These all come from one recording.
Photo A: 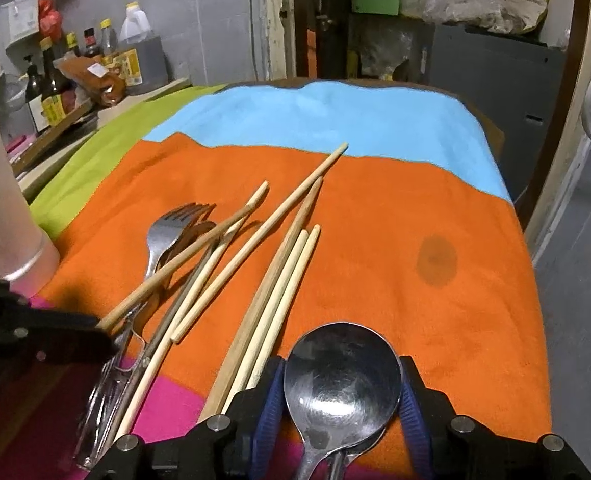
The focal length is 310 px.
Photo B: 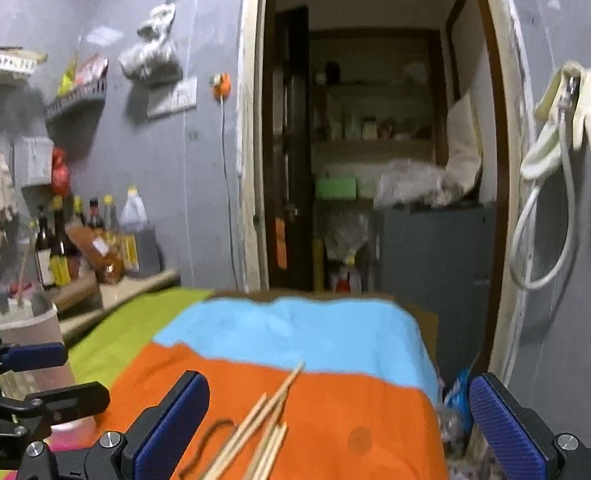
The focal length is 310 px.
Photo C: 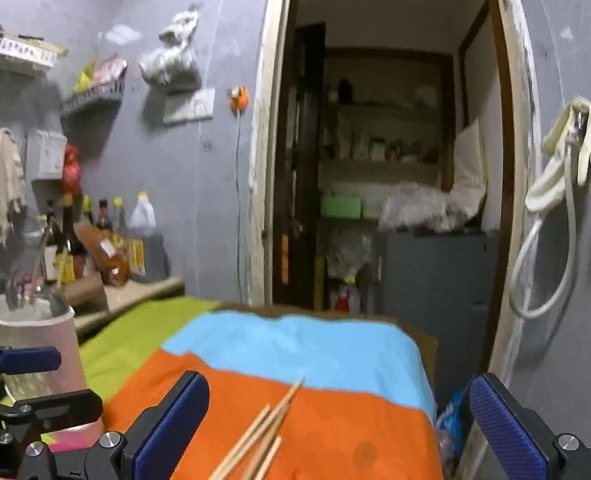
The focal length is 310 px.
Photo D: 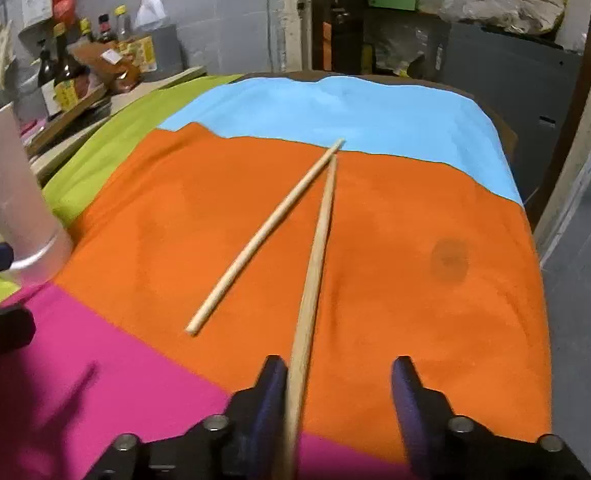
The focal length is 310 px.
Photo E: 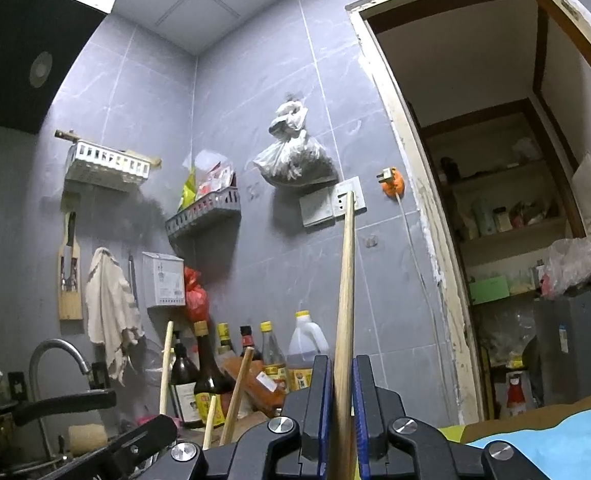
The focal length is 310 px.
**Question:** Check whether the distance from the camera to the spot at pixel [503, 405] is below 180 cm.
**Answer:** yep

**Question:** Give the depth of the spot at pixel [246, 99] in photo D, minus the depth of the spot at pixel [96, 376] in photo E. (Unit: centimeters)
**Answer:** -27.4 cm

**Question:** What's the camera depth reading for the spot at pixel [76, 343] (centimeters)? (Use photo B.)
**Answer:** 48.3 cm

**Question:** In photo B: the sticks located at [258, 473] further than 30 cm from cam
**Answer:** nope

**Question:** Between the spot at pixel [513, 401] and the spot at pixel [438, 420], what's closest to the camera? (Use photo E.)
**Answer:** the spot at pixel [438, 420]

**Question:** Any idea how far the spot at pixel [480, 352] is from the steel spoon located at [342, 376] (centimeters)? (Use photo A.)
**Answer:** 6.3 cm

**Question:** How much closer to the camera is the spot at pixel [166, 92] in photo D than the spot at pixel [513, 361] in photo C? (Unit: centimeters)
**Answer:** 23.4 cm

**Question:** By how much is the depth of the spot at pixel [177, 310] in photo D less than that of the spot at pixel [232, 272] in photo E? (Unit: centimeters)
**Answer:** 79.3 cm

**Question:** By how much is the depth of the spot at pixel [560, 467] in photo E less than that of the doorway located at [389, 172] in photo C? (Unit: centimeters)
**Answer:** 182.6 cm

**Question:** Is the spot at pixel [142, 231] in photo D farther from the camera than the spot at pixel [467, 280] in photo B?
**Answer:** nope

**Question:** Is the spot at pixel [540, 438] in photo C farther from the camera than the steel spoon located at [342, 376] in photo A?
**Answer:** nope

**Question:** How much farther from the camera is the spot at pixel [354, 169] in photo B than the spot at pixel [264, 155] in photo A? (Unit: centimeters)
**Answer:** 176.2 cm

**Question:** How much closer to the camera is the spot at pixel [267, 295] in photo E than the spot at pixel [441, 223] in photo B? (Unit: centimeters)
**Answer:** 19.3 cm

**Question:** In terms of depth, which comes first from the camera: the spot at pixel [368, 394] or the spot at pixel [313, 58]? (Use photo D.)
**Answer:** the spot at pixel [368, 394]

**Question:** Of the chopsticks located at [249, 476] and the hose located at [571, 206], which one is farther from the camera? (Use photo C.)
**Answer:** the hose

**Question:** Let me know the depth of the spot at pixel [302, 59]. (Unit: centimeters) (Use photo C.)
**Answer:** 152.9 cm

